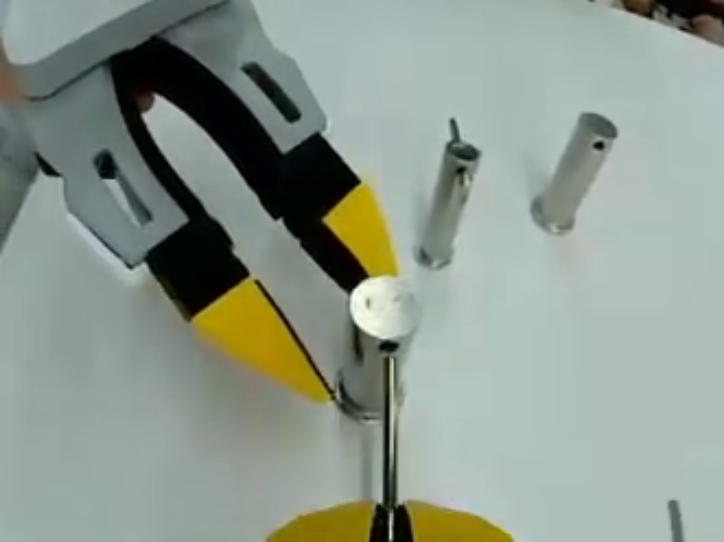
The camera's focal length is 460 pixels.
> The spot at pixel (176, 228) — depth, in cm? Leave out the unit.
12.2
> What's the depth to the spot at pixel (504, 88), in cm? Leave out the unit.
30.9
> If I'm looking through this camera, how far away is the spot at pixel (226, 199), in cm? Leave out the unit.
23.0
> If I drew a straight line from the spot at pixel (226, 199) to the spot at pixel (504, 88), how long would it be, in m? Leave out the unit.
0.213
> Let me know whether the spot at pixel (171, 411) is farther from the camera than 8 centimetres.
yep
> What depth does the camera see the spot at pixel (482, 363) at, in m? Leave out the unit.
0.184
